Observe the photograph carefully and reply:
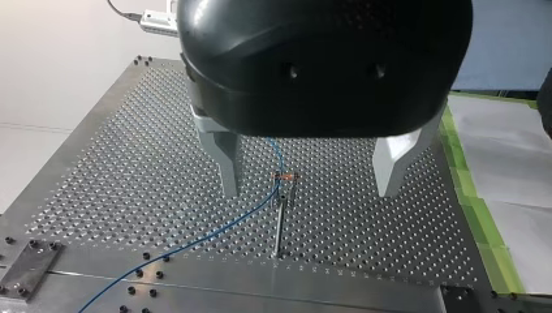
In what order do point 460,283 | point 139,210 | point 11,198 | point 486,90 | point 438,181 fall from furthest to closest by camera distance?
point 11,198, point 486,90, point 438,181, point 139,210, point 460,283

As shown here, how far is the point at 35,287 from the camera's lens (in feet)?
1.800

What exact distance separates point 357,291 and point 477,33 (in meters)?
0.976

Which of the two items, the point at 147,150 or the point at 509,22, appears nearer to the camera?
the point at 147,150

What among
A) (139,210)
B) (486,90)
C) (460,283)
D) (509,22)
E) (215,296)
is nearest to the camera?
(215,296)

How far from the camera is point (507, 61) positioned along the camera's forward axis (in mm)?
1146

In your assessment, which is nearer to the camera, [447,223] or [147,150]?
[447,223]

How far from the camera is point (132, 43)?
1591 mm

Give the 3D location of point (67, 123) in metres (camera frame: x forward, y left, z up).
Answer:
(1.889, 1.015, 0.216)

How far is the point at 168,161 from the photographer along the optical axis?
2.565 feet

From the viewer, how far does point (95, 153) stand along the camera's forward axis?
0.784 metres

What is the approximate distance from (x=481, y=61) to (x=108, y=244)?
1087 millimetres

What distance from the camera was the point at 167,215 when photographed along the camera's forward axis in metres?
0.672

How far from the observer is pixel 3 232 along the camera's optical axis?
0.619m

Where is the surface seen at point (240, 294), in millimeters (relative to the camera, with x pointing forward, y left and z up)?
(567, 58, -179)

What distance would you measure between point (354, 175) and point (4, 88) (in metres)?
1.734

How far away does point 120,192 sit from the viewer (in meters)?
0.706

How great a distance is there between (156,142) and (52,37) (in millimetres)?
1117

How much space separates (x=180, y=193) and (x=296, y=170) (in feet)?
0.749

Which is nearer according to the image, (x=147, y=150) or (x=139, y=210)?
(x=139, y=210)

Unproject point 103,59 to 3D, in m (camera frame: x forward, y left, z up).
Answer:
(1.645, 0.733, 0.453)

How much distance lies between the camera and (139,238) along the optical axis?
630 millimetres

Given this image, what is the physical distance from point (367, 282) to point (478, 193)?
0.335m
